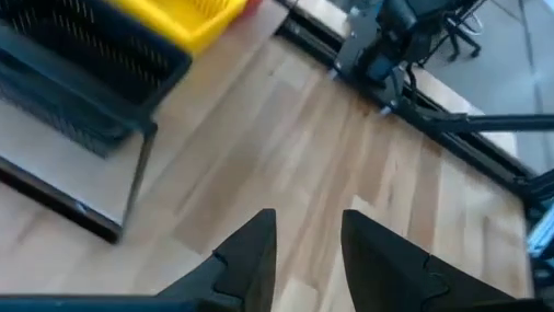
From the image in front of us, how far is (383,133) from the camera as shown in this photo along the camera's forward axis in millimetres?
561

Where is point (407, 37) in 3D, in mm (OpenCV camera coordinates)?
(188, -170, 508)

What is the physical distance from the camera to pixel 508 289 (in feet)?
1.620

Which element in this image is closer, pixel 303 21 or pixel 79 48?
pixel 79 48

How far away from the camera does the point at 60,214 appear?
12.22 inches

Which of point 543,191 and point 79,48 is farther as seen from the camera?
point 543,191

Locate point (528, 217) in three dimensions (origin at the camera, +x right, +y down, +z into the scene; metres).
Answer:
(0.442, 0.108, 0.608)

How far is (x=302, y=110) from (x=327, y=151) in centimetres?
7.2

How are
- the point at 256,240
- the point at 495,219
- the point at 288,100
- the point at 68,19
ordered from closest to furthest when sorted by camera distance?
the point at 256,240
the point at 68,19
the point at 288,100
the point at 495,219

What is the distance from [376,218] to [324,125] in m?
0.149

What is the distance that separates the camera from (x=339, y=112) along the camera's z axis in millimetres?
540

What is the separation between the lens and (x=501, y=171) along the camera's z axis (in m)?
0.618

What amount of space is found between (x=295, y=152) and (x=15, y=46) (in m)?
0.325

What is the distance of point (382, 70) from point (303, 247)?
320mm

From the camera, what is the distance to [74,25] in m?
0.330

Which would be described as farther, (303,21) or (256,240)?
(303,21)

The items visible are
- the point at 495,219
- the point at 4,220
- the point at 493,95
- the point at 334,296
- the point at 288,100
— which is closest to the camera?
the point at 4,220

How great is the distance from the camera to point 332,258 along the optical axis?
0.400 meters

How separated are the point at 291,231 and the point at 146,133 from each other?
0.250 metres

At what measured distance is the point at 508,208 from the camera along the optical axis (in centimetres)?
59.6

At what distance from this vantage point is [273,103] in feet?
1.610

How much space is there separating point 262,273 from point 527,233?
2.207 feet

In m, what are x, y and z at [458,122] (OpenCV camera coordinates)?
(0.295, -0.055, 0.572)
